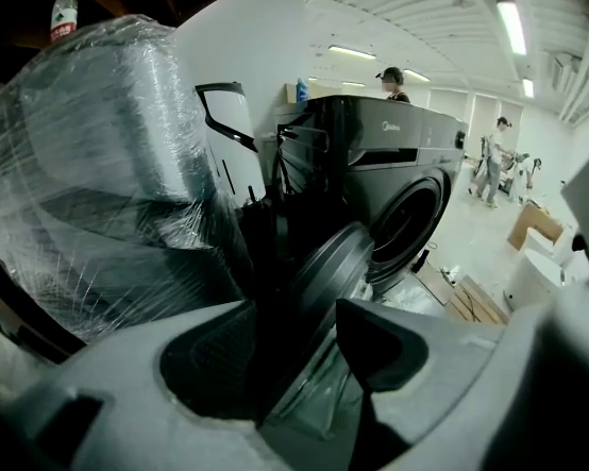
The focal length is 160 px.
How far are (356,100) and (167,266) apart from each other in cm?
44.5

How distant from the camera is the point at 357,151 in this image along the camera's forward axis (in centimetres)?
25.6

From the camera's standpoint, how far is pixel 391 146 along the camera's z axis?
10.35 inches

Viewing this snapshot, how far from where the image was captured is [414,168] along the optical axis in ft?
1.023

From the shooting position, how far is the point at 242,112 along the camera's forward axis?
2.721ft

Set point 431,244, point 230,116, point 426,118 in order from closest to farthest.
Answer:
point 426,118, point 230,116, point 431,244

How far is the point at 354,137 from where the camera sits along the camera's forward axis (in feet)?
0.787

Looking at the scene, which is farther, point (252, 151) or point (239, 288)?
point (252, 151)

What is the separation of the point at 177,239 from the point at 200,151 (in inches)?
7.55

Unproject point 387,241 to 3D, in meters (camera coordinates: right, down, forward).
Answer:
(0.429, 0.034, 0.681)

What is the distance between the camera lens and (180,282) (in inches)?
11.00

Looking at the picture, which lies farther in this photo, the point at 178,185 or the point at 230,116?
the point at 230,116

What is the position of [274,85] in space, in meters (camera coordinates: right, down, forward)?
(-0.185, -1.346, 1.097)

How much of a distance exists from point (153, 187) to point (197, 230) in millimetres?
116

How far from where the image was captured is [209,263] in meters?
0.322

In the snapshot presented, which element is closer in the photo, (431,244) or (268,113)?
(268,113)

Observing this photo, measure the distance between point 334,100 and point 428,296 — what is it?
3.574ft

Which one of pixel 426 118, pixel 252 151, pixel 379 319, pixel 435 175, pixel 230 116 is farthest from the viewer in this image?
pixel 252 151

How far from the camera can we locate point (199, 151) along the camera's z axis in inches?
11.34

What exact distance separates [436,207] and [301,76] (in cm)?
164.3

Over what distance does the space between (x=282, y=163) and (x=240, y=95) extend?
633mm

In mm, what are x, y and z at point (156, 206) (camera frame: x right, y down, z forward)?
(-236, -45, 224)

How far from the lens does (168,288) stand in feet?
0.870
